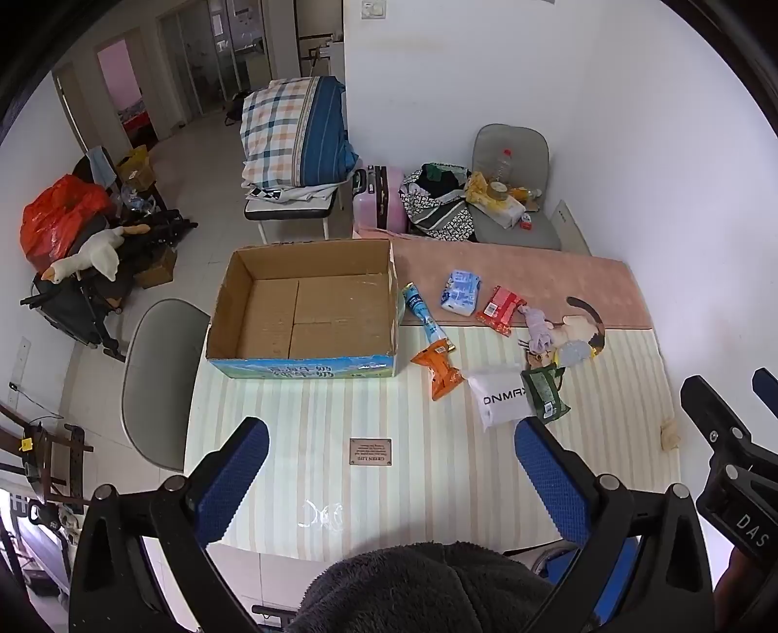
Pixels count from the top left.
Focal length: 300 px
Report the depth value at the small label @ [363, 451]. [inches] That's 19.8 inches.
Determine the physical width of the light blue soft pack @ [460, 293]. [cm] I'd say 7.3 centimetres.
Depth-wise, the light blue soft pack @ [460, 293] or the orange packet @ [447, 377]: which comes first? Closer: the orange packet
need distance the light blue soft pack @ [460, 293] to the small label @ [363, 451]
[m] It's about 0.382 metres.
